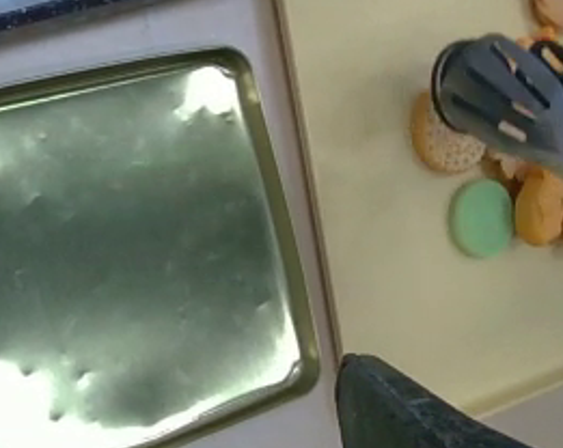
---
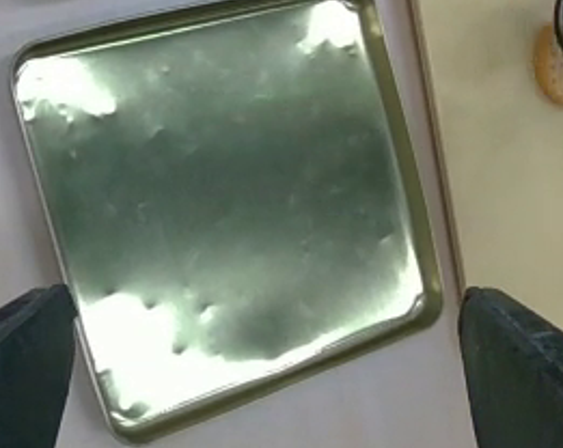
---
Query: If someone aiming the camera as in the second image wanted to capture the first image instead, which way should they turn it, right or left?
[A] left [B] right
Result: [B]
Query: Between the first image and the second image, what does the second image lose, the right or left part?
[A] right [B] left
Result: [A]
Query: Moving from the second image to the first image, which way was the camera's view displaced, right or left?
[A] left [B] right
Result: [B]
